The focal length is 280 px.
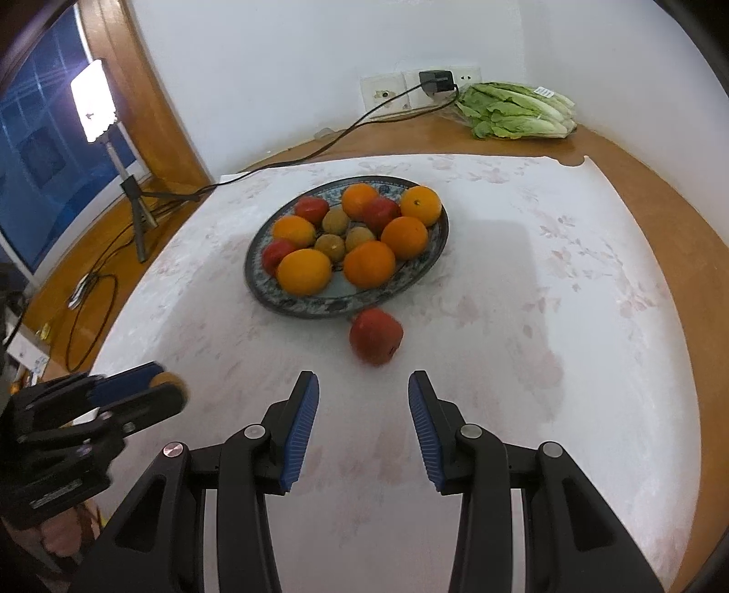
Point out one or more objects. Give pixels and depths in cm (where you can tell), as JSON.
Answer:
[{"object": "tripod", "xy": [132, 192]}, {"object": "cable", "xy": [325, 150]}, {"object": "wall socket", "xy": [414, 80], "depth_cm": 41.0}]

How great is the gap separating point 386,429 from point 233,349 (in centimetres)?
13.1

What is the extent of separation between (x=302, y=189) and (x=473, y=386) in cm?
29.9

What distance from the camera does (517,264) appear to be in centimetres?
18.9

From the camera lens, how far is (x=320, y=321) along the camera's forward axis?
19.9 centimetres

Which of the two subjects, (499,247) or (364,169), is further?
(364,169)

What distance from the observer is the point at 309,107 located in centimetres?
41.9

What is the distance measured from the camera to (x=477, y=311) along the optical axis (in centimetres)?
17.6

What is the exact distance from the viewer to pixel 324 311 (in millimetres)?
189

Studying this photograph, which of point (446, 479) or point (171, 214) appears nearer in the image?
point (446, 479)

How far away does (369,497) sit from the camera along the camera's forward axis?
0.409 feet

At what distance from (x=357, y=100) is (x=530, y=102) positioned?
0.313 metres

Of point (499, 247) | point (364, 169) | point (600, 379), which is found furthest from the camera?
point (364, 169)

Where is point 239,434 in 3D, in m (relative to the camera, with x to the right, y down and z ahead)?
(-0.039, 0.039, 0.075)

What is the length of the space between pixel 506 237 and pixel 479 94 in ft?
1.063

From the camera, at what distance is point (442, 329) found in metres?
0.175

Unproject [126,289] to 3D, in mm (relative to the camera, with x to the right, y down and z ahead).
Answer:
(-379, -28, 328)

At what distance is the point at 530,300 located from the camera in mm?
170
